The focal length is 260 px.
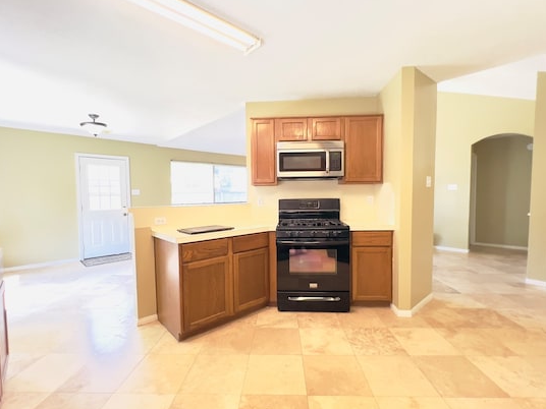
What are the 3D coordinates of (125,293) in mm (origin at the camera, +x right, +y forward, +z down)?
(-1915, 3329, 1164)

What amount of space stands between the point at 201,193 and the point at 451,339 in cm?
637

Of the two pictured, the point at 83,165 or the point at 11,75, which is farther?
the point at 83,165

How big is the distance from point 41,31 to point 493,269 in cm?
602

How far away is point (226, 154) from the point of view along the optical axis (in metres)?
7.70

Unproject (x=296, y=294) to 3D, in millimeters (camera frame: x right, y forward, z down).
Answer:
(253, 2681, 951)

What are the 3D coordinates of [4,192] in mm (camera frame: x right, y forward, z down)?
(-4450, 4277, -190)

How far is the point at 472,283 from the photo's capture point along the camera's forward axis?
11.2 ft

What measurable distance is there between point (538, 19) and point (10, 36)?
12.5 feet

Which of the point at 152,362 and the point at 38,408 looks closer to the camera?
the point at 38,408

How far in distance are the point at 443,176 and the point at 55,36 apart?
6.18m

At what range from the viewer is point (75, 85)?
2.83 metres

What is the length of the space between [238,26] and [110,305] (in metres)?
3.12

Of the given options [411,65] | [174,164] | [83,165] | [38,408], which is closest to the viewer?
[38,408]

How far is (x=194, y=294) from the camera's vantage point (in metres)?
2.22

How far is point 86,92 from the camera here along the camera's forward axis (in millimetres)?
3003

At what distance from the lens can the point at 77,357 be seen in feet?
6.50

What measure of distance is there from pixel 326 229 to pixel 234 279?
105 cm

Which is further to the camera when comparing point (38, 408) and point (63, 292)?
point (63, 292)

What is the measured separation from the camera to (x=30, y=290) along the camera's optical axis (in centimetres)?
344

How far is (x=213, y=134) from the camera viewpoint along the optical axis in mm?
5359

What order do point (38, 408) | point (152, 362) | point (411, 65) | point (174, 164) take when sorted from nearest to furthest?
point (38, 408) → point (152, 362) → point (411, 65) → point (174, 164)

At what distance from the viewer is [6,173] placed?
4.29 meters
